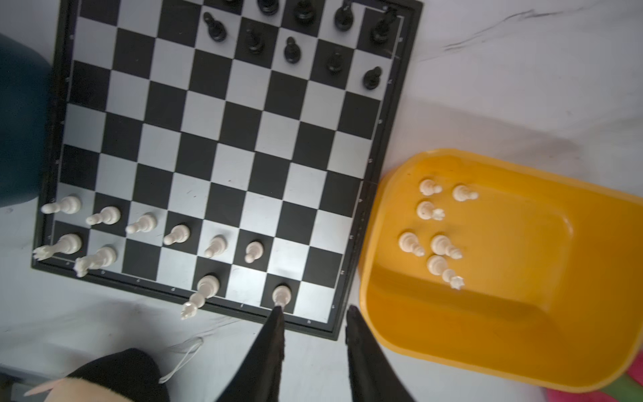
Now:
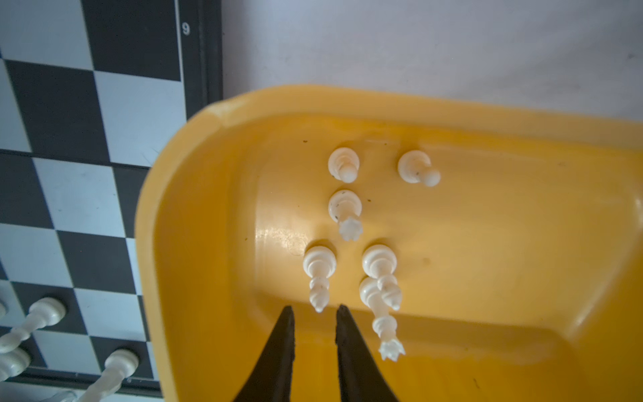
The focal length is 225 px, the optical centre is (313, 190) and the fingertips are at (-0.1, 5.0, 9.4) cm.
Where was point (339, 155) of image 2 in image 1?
[426, 182]
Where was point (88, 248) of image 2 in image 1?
[294, 213]
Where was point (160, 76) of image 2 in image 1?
[363, 136]
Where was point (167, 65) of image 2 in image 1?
[367, 133]
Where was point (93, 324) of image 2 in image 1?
[273, 264]
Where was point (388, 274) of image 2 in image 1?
[450, 245]
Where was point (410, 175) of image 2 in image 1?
[461, 195]
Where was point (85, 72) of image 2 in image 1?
[332, 130]
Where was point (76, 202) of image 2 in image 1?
[301, 187]
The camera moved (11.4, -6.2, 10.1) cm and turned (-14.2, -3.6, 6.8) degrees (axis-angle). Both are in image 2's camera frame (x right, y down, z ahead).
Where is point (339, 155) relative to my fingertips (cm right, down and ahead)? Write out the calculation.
Same point in image 1: (426, 182)
Lens distortion: small
With the camera's turn undone = (426, 182) rotated by (14.2, 3.6, -6.8) degrees = (445, 108)
Disparity in x = 445 − 339 = 106 px
Pixels from centre = 445 − 313 = 132 px
Depth = (focal length × move right − pixels from centre × move ahead) ÷ disparity = (225 × 11.4 − 132 × 10.1) ÷ 106 = (2565 − 1333.2) ÷ 106 = 1231.8 ÷ 106 = 11.6 cm
Right of the camera = (x − centre x) × depth ÷ focal length = (339 − 313) × 11.6 ÷ 225 = 1.3 cm
Down from the camera = (y − centre y) × depth ÷ focal length = (155 − 190) × 11.6 ÷ 225 = -1.8 cm
From the fingertips = (right, down, depth) − fingertips = (1.3, -1.8, 11.6) − (-0.1, 5.0, 9.4) = (1.4, -6.8, 2.2) cm
If I closed now, would that point be between the fingertips? no
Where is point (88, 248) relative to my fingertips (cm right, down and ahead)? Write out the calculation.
Same point in image 1: (294, 213)
Lens distortion: small
With the camera's turn undone = (294, 213) rotated by (14.2, 3.6, -6.8) degrees = (308, 158)
Disparity in x = 308 − 88 = 220 px
Pixels from centre = 308 − 313 = -5 px
Depth = (focal length × move right − pixels from centre × move ahead) ÷ disparity = (225 × 11.4 − (-5) × 10.1) ÷ 220 = (2565 − (-50.5)) ÷ 220 = 2615.5 ÷ 220 = 11.9 cm
Right of the camera ≈ -11.9 cm
Down from the camera ≈ 2.9 cm
From the fingertips = (right, down, depth) − fingertips = (-11.9, 2.9, 11.9) − (-0.1, 5.0, 9.4) = (-11.8, -2.1, 2.5) cm
If I closed now, would that point be between the fingertips? no
